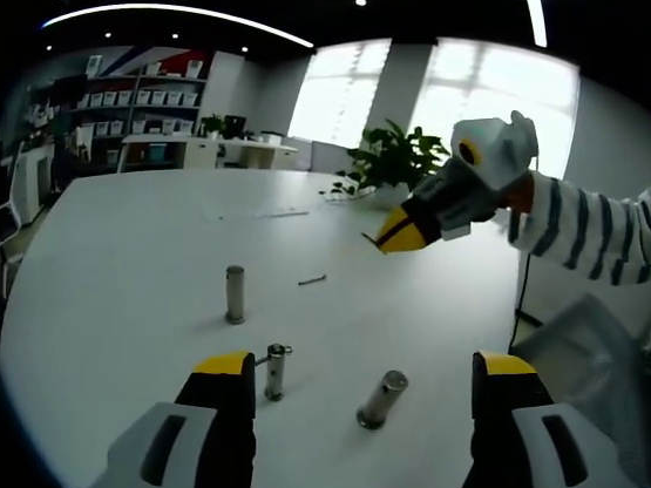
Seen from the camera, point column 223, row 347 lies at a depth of 23 cm.
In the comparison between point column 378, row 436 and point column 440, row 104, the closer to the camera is point column 378, row 436.
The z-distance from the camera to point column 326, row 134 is 369 cm.
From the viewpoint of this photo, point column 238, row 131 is 346 cm away.
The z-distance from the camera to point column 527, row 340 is 27 cm.
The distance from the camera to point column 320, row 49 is 359 cm.
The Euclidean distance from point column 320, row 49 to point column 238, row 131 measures 221 cm.
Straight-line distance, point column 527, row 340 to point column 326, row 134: 393 cm.
